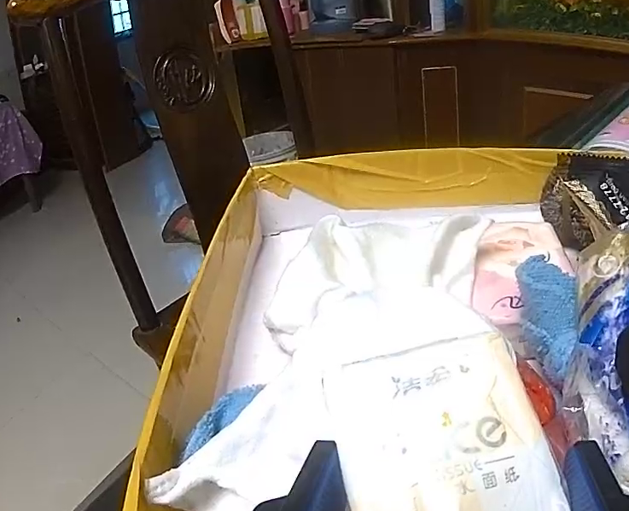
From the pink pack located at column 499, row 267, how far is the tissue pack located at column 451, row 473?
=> I get 132 millimetres.
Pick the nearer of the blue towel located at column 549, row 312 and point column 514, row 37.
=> The blue towel located at column 549, row 312, it seems.
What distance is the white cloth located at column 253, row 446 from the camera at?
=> Approximately 135 millimetres.
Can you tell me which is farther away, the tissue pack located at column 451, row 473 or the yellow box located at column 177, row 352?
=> The yellow box, I'd say.
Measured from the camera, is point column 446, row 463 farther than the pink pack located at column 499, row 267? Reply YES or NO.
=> NO.
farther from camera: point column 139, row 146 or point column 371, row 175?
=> Point column 139, row 146 is deeper.
